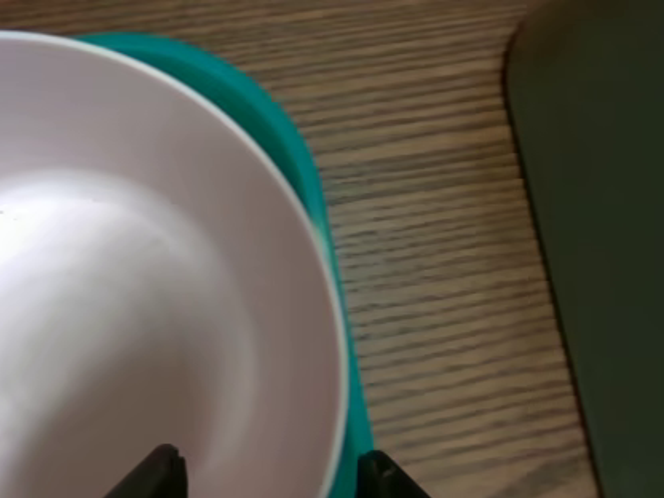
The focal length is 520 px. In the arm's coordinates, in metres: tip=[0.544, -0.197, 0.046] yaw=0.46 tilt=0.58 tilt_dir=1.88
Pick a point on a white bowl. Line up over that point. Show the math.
White bowl: at (50, 304)
Going straight down, the gripper lands at: (251, 431)
Offset right in the picture ~ -0.052 m
Offset up in the picture ~ 0.033 m
Picture right, in the arm's axes = (cos(yaw), sin(yaw)) = (cos(0.46), sin(0.46)) = (0.896, 0.444)
Picture up, in the arm's axes = (-sin(yaw), cos(yaw)) = (-0.444, 0.896)
Move = offset right * picture right + offset up * picture up = -0.052 * (0.896, 0.444) + 0.033 * (-0.444, 0.896) = (-0.061, 0.006) m
Goal = tip + move = (0.544, -0.197) + (-0.061, 0.006) = (0.483, -0.191) m
Length of the move = sqrt((-0.061)**2 + 0.006**2) = 0.061 m
Lined up to begin with (within 0.02 m)? 0.061 >= 0.02, so no
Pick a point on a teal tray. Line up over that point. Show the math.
Teal tray: at (219, 82)
Going straight down, the gripper lands at: (251, 431)
Offset right in the picture ~ -0.012 m
Offset up in the picture ~ 0.089 m
Picture right, in the arm's axes = (cos(yaw), sin(yaw)) = (cos(0.46), sin(0.46)) = (0.896, 0.444)
Picture up, in the arm's axes = (-sin(yaw), cos(yaw)) = (-0.444, 0.896)
Move = offset right * picture right + offset up * picture up = -0.012 * (0.896, 0.444) + 0.089 * (-0.444, 0.896) = (-0.050, 0.074) m
Goal = tip + move = (0.544, -0.197) + (-0.050, 0.074) = (0.494, -0.123) m
Length of the move = sqrt((-0.050)**2 + 0.074**2) = 0.089 m
Lined up to begin with (within 0.02 m)? 0.089 >= 0.02, so no
